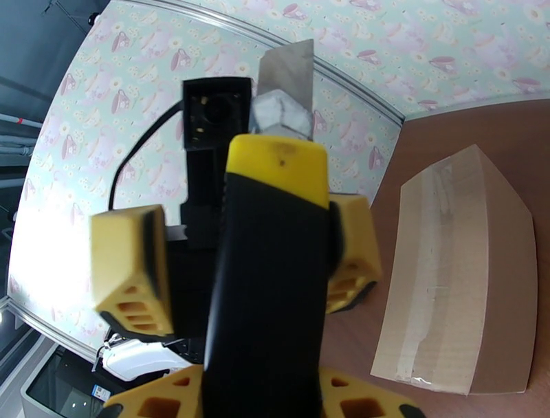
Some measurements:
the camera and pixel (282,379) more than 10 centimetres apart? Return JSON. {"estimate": false}
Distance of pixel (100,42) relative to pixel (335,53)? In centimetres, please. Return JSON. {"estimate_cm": 65}
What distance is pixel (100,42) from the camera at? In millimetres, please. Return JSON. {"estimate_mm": 572}
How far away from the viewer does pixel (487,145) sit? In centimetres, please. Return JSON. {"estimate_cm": 37}
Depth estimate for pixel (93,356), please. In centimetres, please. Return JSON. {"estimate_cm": 68}
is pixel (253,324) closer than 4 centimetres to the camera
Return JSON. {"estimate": false}
